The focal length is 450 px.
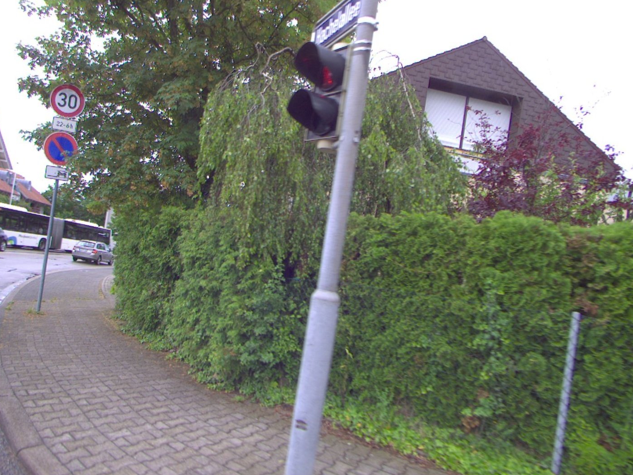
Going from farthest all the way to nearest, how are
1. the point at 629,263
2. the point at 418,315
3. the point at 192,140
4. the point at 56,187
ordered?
the point at 56,187
the point at 192,140
the point at 418,315
the point at 629,263

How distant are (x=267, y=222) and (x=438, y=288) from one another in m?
1.77

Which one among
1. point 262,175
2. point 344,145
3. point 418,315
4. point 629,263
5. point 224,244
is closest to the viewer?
point 344,145

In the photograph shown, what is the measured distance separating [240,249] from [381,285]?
1555mm

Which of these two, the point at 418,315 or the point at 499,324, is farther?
the point at 418,315

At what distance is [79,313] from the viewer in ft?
26.9

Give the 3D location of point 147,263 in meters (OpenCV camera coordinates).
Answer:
(-2.68, 0.39, 6.86)

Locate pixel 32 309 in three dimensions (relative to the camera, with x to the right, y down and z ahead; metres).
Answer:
(-5.50, 1.33, 8.13)

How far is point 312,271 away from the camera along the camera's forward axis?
194 inches

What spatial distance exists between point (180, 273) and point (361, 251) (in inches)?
113

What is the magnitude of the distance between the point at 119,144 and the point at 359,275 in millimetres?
5864

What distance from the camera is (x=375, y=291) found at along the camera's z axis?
14.9 ft

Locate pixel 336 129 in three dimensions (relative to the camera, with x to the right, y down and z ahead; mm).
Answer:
(109, -599, 2633)

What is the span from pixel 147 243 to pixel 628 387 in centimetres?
597

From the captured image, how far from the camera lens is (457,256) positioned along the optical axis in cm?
411

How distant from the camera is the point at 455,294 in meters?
3.99

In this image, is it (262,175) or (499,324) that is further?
(262,175)

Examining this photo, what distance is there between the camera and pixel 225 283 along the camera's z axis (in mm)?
4802

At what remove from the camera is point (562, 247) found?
3738 mm

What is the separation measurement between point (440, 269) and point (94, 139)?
7.06 metres

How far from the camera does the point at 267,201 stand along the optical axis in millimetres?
4630

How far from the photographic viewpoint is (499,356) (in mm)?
3687

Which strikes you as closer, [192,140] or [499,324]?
[499,324]
